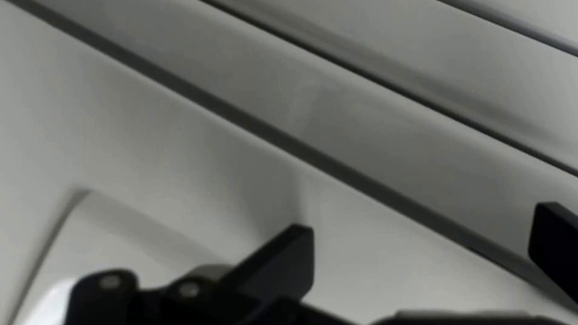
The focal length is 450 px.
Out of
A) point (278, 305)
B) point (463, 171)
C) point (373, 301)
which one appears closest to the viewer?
point (278, 305)

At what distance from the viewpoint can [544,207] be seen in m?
0.145

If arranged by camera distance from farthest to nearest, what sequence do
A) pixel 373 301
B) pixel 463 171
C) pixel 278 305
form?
pixel 463 171 > pixel 373 301 > pixel 278 305

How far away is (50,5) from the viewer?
0.263m

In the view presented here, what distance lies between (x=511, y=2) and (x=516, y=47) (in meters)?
0.021

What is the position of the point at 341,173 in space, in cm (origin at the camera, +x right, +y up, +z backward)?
(2.5, -0.5, -21.4)

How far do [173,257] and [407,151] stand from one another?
111 mm

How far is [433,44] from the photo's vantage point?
211 millimetres

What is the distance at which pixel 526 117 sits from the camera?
19.9 cm

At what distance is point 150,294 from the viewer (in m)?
0.105

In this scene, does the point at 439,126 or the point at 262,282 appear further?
the point at 439,126

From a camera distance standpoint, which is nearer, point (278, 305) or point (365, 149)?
point (278, 305)

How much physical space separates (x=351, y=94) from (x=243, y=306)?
0.441 ft

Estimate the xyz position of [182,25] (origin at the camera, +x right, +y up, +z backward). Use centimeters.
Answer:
(-5.6, 7.2, -24.0)

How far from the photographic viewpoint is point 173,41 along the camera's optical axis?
0.242m

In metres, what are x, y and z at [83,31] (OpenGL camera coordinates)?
(-0.113, 0.072, -0.257)

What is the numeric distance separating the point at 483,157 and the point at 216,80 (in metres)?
0.137

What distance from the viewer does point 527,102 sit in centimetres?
19.8

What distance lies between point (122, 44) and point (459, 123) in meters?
0.182

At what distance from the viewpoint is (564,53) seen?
0.632ft

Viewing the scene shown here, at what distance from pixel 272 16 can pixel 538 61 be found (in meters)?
0.132

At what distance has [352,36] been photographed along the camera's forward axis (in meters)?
0.223
